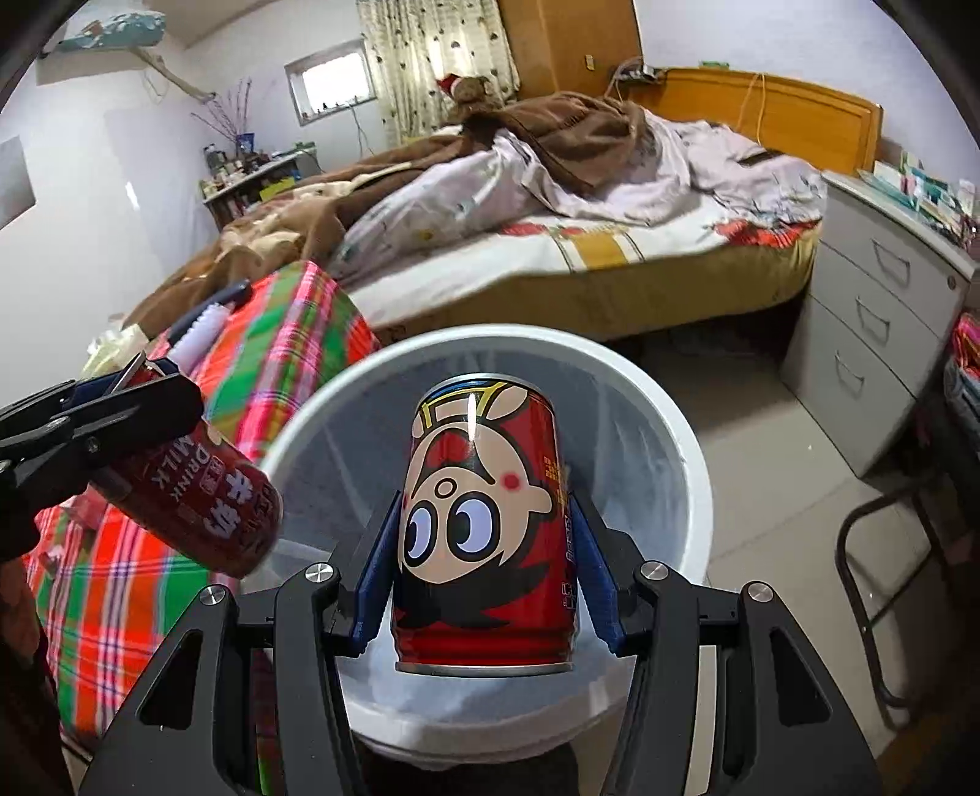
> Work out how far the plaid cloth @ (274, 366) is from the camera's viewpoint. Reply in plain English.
The plaid cloth @ (274, 366) appears at a camera distance of 11.3 inches.
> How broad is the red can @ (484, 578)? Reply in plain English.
The physical width of the red can @ (484, 578) comes out to 1.8 inches.
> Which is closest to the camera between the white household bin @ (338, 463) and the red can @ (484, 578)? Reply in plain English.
Of the red can @ (484, 578) and the white household bin @ (338, 463), the one nearer the lens is the red can.
